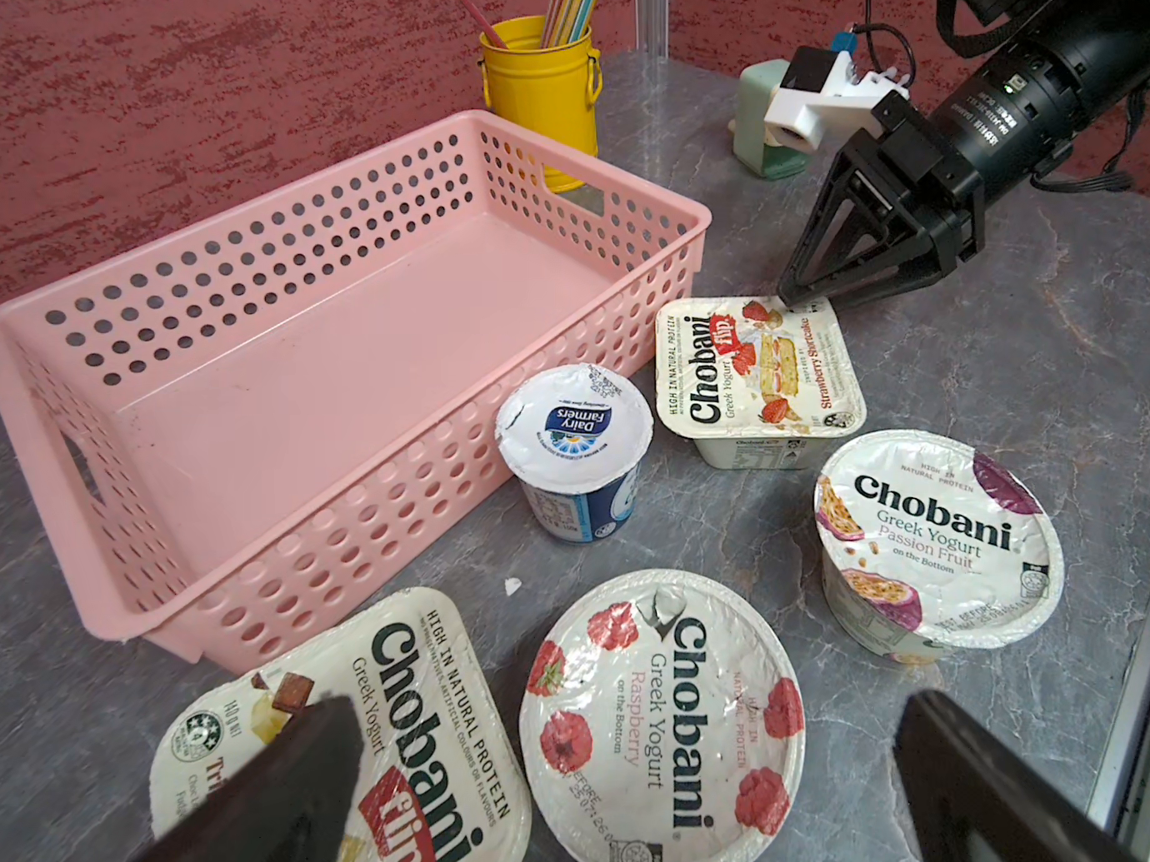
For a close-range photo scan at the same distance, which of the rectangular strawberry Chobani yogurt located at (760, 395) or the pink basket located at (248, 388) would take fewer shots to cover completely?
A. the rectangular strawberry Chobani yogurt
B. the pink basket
A
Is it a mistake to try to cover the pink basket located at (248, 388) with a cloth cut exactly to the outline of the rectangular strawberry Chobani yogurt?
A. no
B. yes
B
